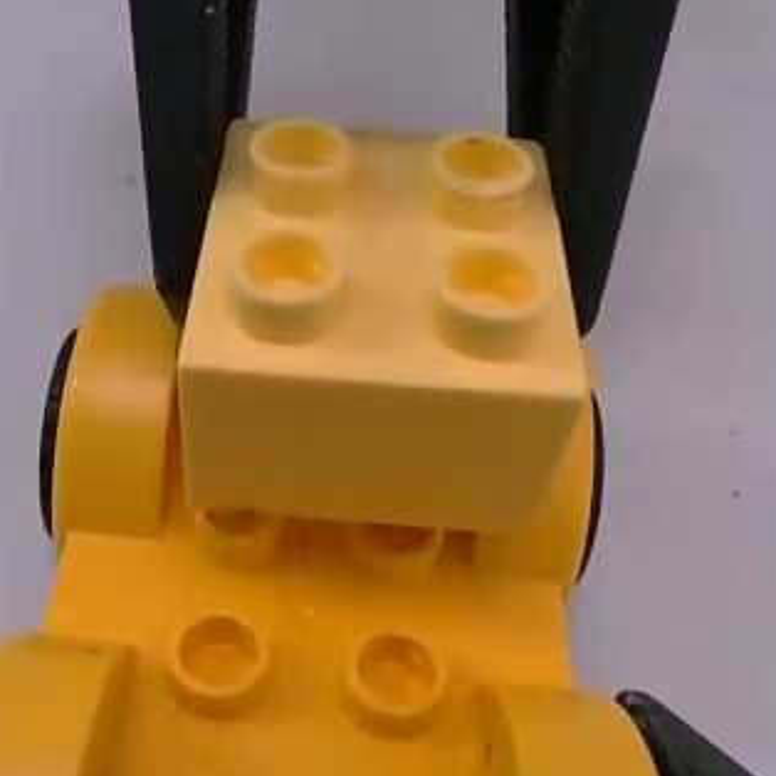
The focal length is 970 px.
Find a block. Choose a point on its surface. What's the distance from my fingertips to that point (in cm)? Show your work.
Where the fingertips would meet: at (284, 754), depth ≈ 9.5 cm
Block: at (381, 369), depth ≈ 7.8 cm
Forward = object depth − fingertip depth = 7.8 − 9.5 = -1.7 cm
Right of the fingertips ≈ 0.8 cm
Down from the fingertips ≈ -3.7 cm
Distance = √(forward² + right² + down²) = √((-1.7)² + 0.8² + (-3.7)²) = 4.1 cm
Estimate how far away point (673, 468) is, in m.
0.137
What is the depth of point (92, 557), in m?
0.098
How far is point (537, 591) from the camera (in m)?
0.098
